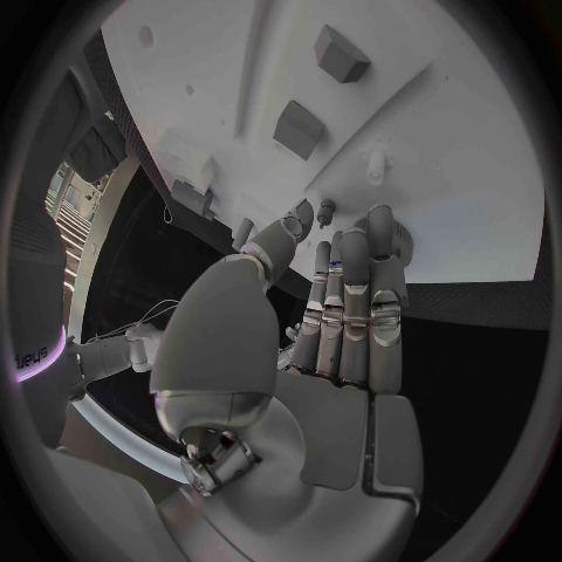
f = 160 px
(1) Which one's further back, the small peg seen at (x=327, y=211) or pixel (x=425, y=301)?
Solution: Pixel (x=425, y=301).
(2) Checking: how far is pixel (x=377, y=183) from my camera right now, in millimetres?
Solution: 75 millimetres.
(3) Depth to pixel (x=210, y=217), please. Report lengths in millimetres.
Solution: 265 millimetres.
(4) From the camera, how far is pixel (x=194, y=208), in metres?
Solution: 0.200 metres.
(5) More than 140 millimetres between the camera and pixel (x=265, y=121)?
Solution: No.
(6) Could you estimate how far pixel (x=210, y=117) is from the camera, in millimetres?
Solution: 89 millimetres.
